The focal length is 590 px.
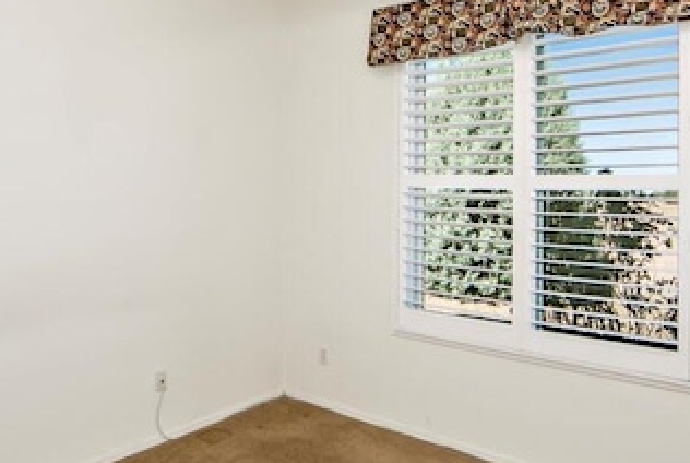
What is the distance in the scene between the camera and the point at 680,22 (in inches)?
92.6

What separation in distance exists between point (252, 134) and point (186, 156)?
1.66 feet

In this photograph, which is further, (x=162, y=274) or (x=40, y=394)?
(x=162, y=274)

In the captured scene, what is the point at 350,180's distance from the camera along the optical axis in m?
3.39

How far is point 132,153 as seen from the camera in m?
2.86

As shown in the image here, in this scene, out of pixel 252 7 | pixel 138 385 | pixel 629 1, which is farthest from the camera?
pixel 252 7

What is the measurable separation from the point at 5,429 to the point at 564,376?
2.40 metres

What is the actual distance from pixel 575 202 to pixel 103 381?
2315 mm

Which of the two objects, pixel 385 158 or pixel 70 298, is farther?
pixel 385 158

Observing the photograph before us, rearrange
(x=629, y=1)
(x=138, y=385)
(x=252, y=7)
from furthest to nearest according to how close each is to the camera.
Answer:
(x=252, y=7), (x=138, y=385), (x=629, y=1)

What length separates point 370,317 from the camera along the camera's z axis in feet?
10.9

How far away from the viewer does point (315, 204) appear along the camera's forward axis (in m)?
3.56

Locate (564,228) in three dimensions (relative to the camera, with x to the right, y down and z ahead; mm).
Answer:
(984, -15, 2672)

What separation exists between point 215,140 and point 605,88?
6.48 feet

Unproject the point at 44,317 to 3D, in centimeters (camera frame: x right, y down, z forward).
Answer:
(-130, 37, 254)

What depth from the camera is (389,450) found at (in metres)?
2.97

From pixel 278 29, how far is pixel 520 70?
5.24 feet

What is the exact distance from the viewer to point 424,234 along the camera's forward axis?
3.17 metres

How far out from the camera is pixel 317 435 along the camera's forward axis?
3.14 m

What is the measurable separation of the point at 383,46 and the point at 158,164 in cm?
132

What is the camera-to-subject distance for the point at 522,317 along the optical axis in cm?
278

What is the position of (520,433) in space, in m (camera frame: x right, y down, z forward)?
(0.83, 0.95, 2.80)

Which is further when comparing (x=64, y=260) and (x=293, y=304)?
(x=293, y=304)
